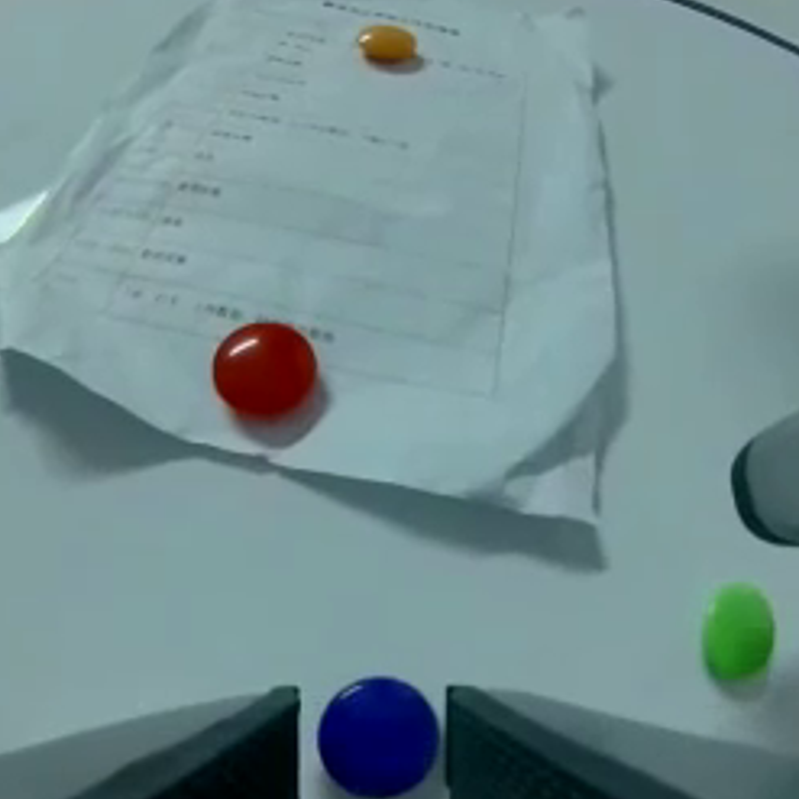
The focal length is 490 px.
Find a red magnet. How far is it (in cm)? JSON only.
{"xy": [263, 367], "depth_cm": 12.9}
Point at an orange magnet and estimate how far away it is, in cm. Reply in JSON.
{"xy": [389, 43], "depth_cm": 19.3}
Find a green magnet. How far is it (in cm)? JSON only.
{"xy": [735, 635], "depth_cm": 12.2}
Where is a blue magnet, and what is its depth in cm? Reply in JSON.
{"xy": [376, 732], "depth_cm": 10.8}
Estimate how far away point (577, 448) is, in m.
0.14
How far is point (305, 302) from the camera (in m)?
0.15
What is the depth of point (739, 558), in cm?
13.8
